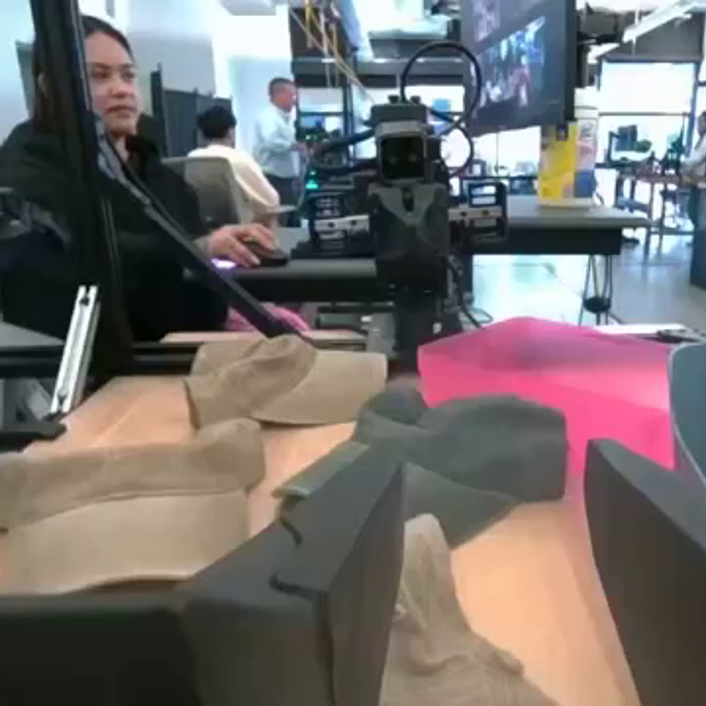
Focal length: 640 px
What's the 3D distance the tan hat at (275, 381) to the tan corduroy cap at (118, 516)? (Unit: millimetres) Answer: 242
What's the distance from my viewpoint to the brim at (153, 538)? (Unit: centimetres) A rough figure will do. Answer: 36
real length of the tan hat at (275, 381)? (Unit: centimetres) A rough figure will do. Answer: 19
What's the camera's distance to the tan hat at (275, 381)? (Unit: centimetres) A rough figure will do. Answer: 61
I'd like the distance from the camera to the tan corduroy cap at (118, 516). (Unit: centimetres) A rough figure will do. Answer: 38
